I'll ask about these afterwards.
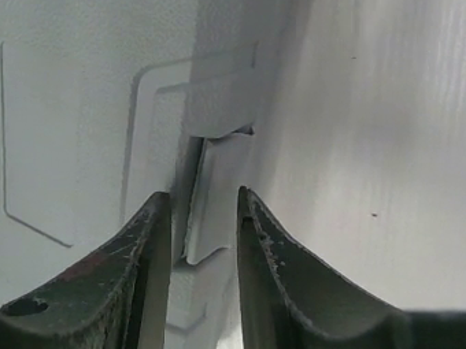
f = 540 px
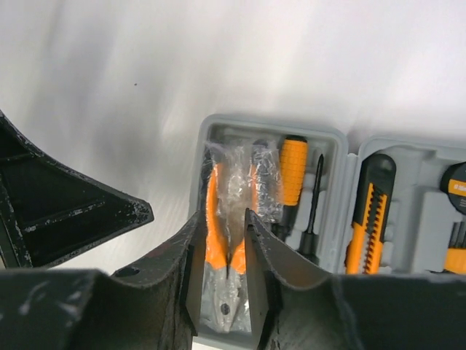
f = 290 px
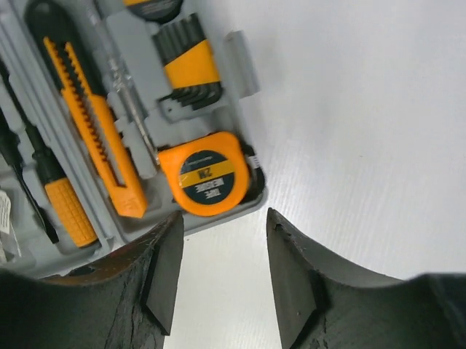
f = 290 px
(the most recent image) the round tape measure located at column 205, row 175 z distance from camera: 8.1in
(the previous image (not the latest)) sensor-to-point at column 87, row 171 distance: 11.2in
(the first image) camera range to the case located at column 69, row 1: 5.7in
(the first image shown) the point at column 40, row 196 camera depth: 7.0in
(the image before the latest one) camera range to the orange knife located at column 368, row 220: 8.9in
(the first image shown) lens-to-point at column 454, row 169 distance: 6.3in
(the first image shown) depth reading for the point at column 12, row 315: 2.7in
